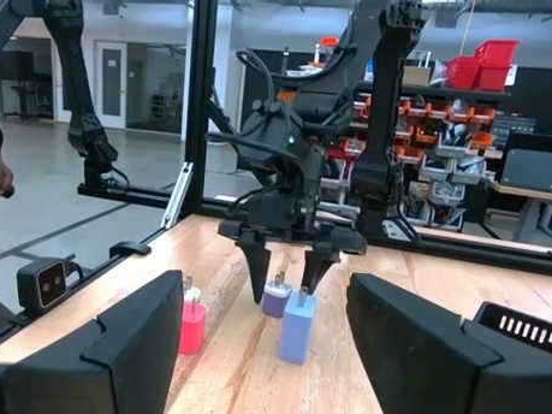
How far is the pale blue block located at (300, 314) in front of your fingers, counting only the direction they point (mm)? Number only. 222
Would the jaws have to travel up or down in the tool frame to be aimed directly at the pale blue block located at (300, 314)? down
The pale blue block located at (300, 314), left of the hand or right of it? right
